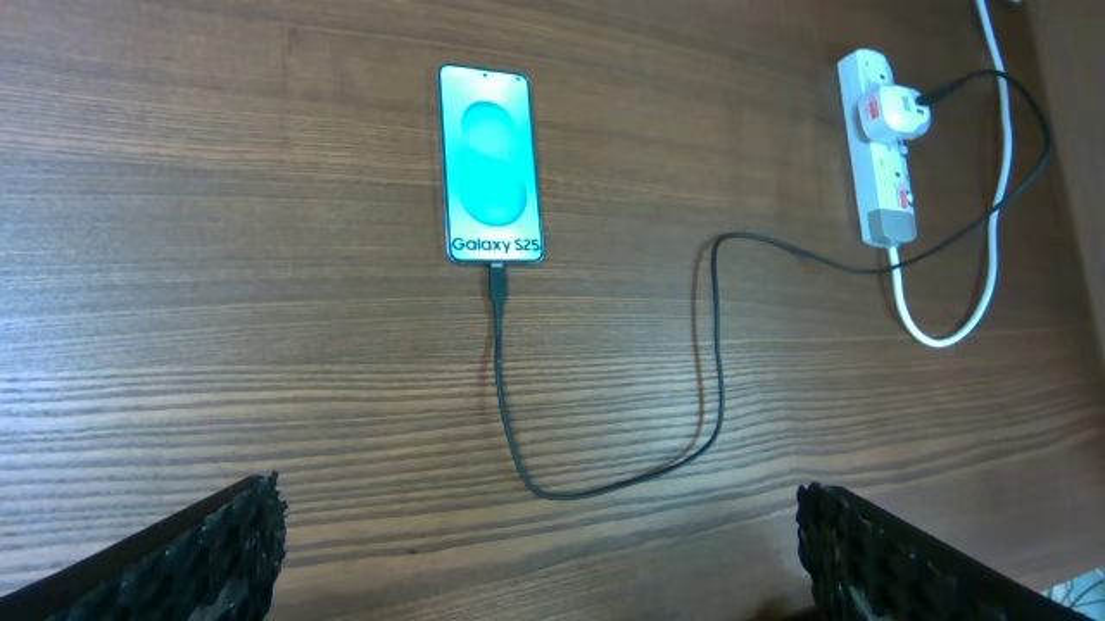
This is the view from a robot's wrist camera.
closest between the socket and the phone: the phone
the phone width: 6.7 cm
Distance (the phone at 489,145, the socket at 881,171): 40.5 cm
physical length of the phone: 14.3 cm
